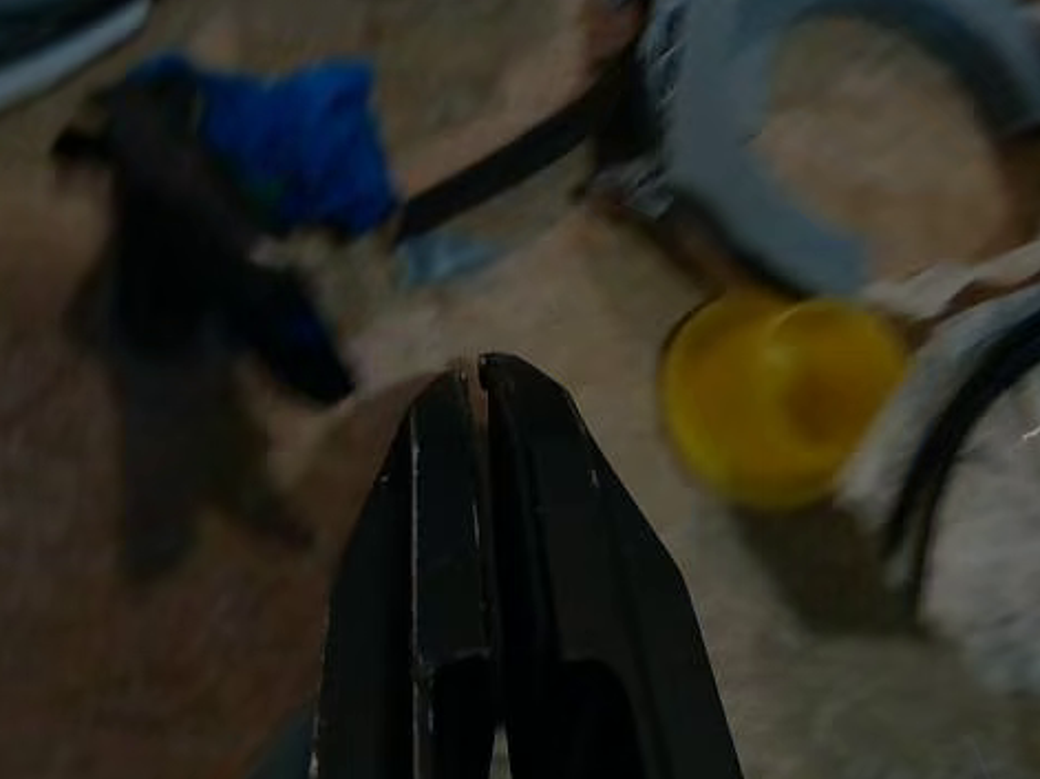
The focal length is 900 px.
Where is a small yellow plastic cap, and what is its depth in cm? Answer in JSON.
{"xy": [780, 393], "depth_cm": 11.9}
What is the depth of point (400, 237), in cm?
11.6
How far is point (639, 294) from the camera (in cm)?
12.6
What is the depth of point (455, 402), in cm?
9.9
